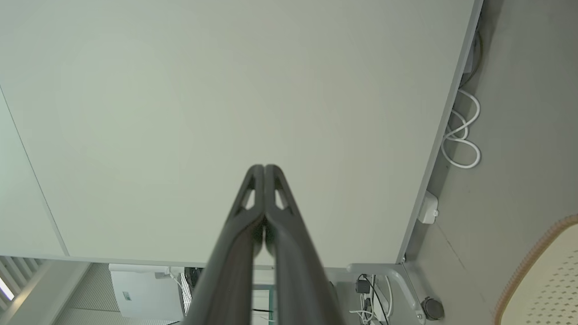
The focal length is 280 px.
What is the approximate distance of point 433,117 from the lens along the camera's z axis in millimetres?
748

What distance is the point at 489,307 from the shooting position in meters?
0.676

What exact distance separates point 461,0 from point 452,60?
12.8cm

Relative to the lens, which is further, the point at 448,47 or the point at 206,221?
the point at 206,221

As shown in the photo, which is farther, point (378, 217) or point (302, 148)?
point (378, 217)

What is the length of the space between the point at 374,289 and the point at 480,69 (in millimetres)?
1046

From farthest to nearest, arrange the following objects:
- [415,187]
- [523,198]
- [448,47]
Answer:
[415,187]
[448,47]
[523,198]

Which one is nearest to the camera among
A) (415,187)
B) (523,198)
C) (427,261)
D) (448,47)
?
(523,198)

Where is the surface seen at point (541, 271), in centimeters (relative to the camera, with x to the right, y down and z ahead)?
(35.5, 15.4, 40.2)

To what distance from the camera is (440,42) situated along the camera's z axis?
25.90 inches

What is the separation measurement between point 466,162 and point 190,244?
0.870 m

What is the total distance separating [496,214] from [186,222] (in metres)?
0.844

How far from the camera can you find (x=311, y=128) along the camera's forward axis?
2.437 feet

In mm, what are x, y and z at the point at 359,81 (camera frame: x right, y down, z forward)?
(171, -199, 691)

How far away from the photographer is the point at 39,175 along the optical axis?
76.3 centimetres

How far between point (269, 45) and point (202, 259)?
0.736 m

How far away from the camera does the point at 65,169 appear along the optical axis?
75.8 cm

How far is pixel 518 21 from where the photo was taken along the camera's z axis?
603 millimetres

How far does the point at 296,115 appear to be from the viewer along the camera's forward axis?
725mm

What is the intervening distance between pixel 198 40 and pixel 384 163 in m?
0.586

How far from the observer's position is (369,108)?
726mm

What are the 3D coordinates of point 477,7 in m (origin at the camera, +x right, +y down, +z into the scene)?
(0.417, -0.344, 0.624)

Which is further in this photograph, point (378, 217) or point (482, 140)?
point (378, 217)
